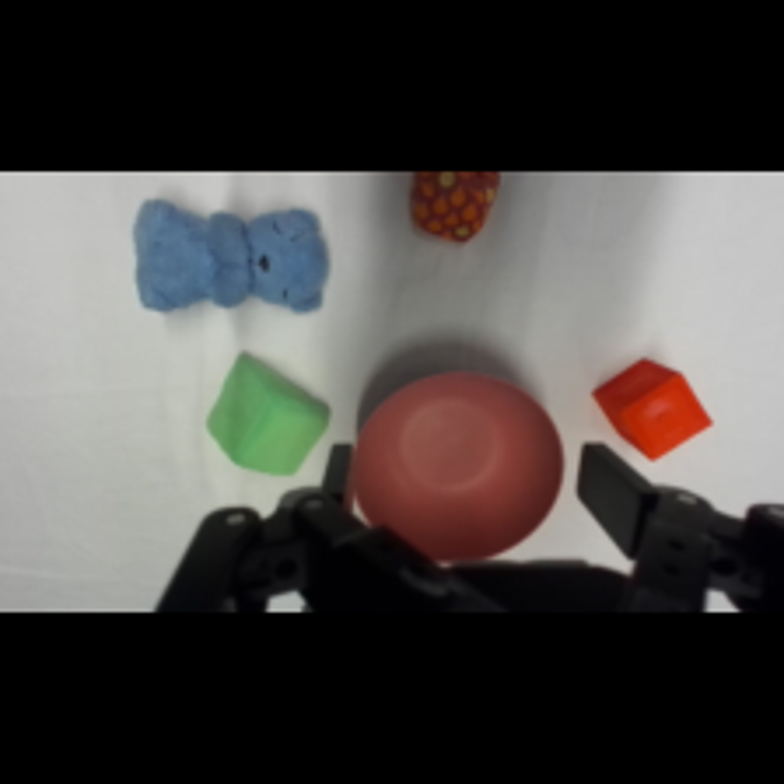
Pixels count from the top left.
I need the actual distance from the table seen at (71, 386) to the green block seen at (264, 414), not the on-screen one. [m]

~0.200 metres

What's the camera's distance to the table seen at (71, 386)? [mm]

It's roughly 398 millimetres from the lens.

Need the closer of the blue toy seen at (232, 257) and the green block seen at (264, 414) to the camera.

The blue toy, it seems.

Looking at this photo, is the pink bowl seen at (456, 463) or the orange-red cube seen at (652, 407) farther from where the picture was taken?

Looks like the pink bowl.

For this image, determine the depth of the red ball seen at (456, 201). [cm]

I'd estimate 30.2 centimetres.

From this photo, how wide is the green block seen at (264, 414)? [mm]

roughly 94 millimetres

